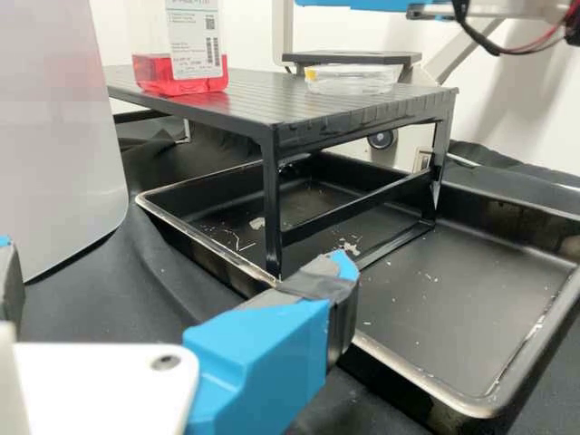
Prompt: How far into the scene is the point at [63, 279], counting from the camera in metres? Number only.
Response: 0.369

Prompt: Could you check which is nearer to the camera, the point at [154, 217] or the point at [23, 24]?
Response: point at [23, 24]

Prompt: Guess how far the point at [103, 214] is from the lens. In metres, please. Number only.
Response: 0.421

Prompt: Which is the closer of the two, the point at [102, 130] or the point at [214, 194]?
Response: point at [102, 130]

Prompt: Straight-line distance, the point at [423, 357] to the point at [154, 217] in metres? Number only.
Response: 0.274

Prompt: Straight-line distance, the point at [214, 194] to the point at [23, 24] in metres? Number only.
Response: 0.241

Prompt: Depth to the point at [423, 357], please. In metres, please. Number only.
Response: 0.280

